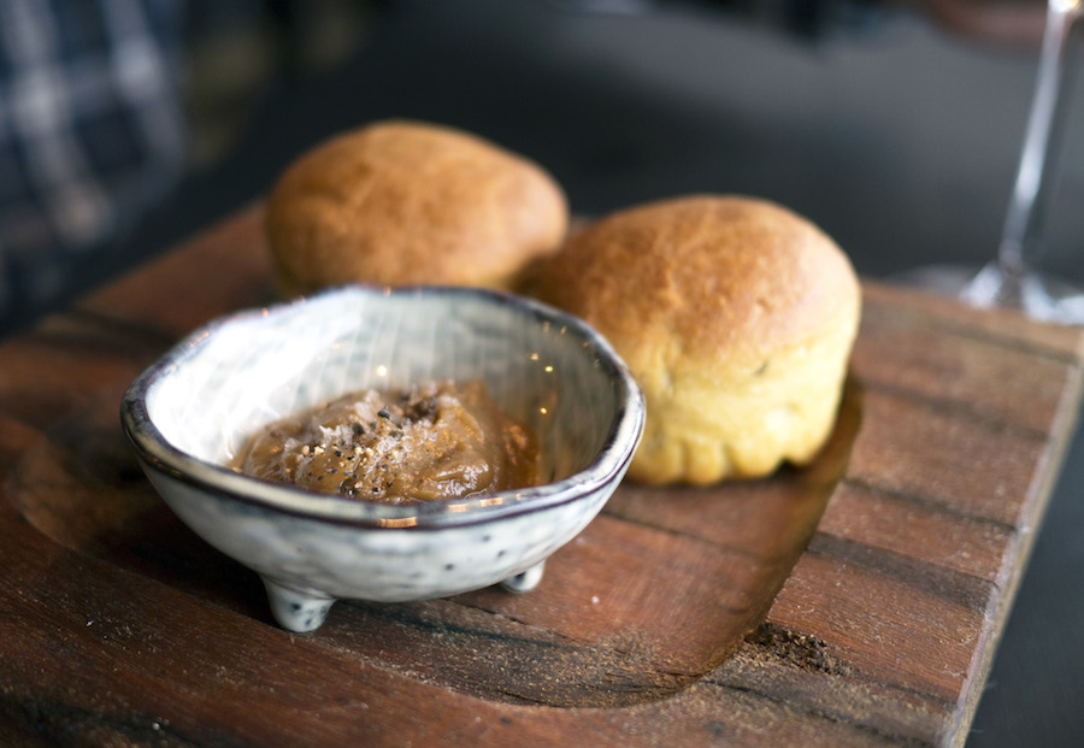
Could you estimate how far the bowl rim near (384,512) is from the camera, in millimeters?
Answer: The depth is 237 mm.
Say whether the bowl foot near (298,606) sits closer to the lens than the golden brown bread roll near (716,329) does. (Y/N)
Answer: Y
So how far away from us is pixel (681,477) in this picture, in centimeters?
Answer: The camera is 31.8 cm from pixel (681,477).
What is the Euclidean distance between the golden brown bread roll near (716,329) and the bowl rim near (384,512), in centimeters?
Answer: Approximately 9.6 cm.
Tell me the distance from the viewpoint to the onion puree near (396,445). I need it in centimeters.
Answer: 27.0 cm from the camera.
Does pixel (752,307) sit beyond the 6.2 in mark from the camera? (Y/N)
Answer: Y
